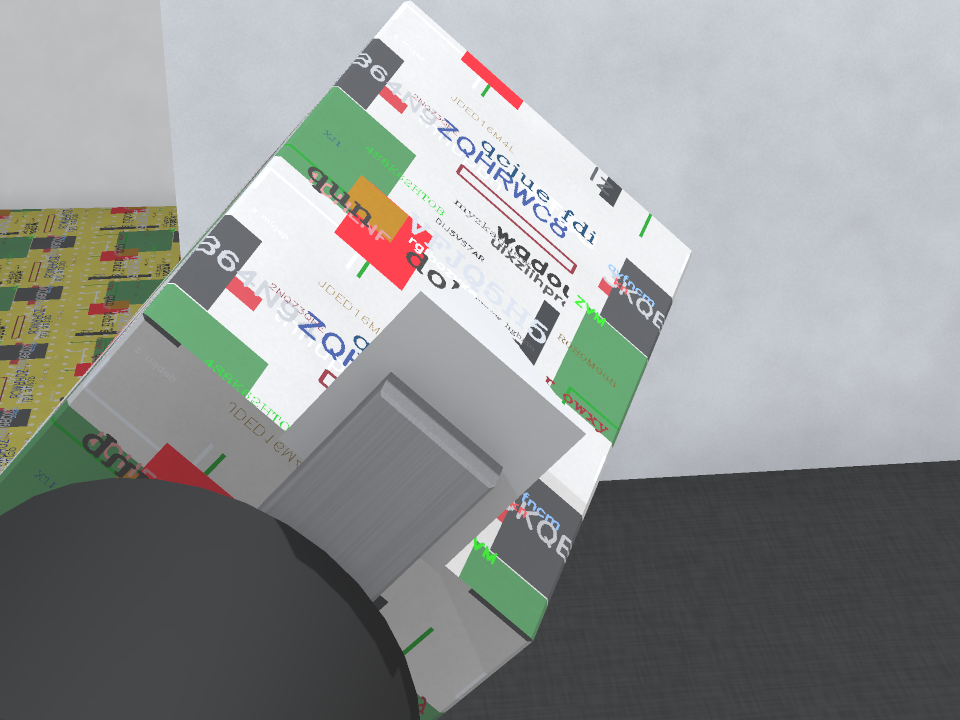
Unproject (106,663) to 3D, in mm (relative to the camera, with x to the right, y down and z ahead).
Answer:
(-42, 34, 238)

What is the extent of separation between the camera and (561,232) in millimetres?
387

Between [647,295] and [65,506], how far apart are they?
0.499ft

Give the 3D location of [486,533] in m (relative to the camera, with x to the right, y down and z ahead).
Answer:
(0.001, 0.026, 0.319)

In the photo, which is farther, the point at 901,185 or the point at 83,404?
the point at 901,185

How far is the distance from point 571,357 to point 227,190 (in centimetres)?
52.0

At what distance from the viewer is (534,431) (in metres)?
0.266

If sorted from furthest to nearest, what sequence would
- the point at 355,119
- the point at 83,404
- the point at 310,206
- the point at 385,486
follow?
the point at 355,119, the point at 310,206, the point at 83,404, the point at 385,486

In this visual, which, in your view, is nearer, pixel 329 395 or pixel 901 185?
pixel 329 395

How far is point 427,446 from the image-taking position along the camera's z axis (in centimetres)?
26.4

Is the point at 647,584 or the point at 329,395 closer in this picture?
the point at 329,395

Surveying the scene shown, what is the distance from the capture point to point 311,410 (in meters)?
0.272

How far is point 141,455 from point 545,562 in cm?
6.4

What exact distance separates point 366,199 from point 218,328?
5.4cm

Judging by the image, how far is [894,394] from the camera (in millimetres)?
929

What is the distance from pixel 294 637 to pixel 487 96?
0.549ft

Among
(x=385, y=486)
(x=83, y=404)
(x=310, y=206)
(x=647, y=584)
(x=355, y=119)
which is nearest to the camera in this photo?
(x=385, y=486)

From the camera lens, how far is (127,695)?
0.768 ft

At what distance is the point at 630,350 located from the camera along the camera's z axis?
37.7cm

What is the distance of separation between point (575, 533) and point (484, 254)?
0.058 meters

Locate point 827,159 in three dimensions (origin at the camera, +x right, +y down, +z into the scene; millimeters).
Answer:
(146, -84, 883)

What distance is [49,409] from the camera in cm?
264.9

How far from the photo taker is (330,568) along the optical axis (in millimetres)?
271
